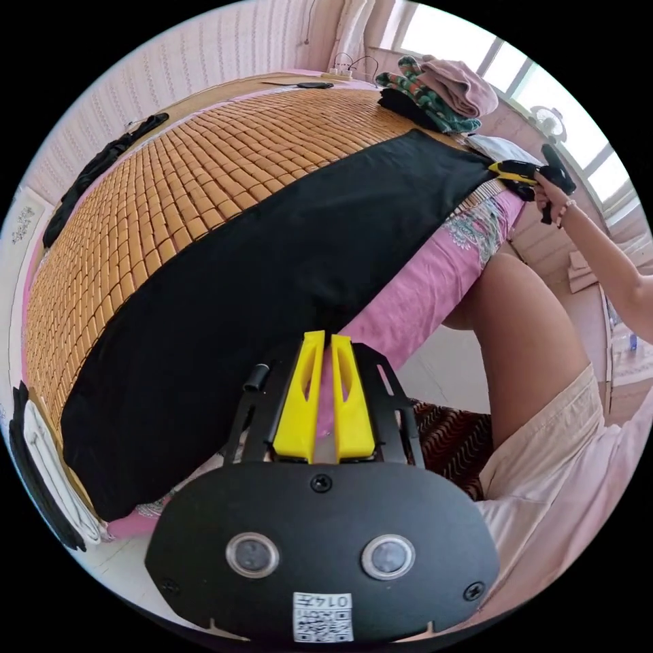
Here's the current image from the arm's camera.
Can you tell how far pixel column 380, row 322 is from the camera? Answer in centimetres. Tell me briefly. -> 21.3 centimetres, roughly.
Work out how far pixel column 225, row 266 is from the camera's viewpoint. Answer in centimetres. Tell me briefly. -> About 18.8 centimetres from the camera.
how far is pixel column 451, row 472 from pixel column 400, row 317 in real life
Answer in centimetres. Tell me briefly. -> ~33.6 centimetres
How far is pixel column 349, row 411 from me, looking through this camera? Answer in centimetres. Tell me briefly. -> About 7.5 centimetres.
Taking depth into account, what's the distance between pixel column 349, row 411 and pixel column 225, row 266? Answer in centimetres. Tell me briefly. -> My estimate is 19.7 centimetres.
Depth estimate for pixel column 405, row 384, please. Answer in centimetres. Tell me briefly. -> Somewhere near 80.7 centimetres.
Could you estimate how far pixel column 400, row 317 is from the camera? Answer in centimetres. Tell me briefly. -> Estimated at 22.0 centimetres.
